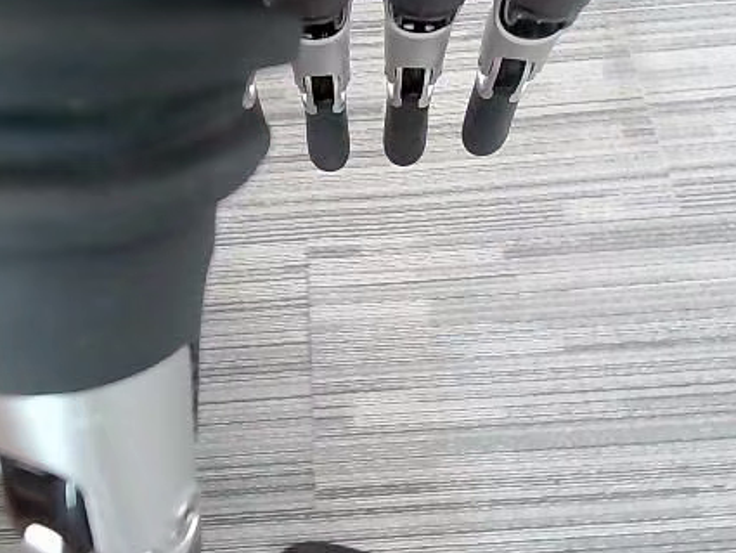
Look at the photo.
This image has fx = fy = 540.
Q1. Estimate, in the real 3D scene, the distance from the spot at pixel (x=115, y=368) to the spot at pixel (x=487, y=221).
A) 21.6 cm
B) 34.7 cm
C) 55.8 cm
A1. C

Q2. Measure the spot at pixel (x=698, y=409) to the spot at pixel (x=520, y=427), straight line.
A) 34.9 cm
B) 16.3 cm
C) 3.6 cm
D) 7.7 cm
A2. B

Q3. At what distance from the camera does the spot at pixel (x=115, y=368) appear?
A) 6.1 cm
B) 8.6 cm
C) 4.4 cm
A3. A

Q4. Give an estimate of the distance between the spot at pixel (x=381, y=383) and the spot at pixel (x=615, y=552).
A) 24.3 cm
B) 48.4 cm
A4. A

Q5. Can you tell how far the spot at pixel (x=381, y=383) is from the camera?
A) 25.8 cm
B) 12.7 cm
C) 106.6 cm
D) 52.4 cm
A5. D

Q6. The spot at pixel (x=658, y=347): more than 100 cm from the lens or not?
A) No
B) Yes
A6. A

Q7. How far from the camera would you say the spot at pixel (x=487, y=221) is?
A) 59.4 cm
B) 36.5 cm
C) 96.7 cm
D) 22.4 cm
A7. A

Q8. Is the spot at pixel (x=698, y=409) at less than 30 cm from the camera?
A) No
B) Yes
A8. A

